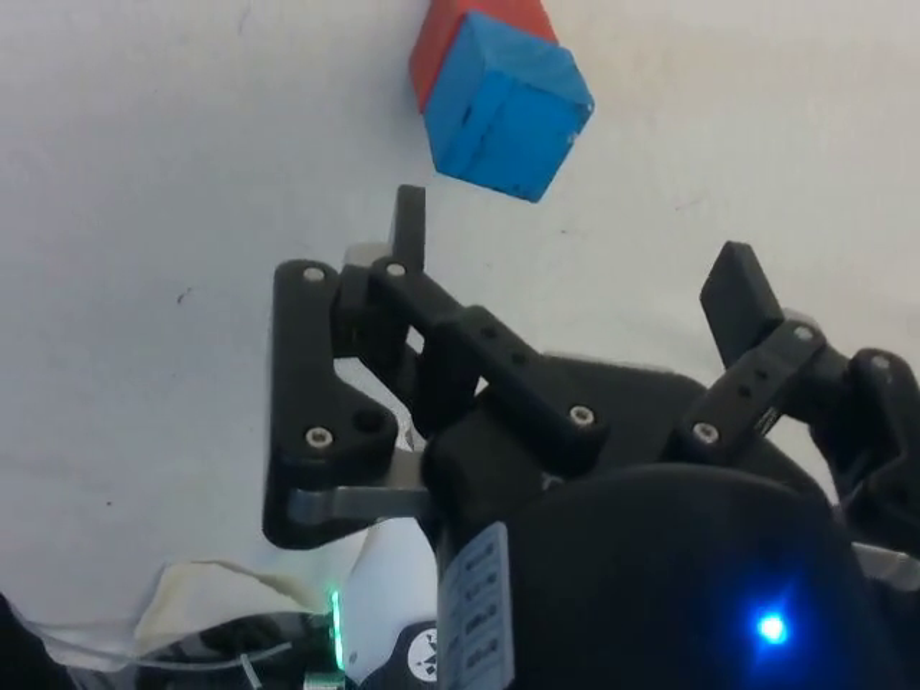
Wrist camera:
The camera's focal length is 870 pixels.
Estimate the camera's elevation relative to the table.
About 40.5 centimetres

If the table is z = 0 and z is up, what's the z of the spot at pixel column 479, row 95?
About 10.0 centimetres

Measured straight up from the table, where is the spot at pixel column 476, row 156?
About 9.9 centimetres

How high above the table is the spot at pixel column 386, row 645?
About 10.4 centimetres

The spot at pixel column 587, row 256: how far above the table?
About 0.0 centimetres

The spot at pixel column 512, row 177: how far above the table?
About 9.9 centimetres

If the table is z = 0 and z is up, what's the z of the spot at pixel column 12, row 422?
About 0.0 centimetres

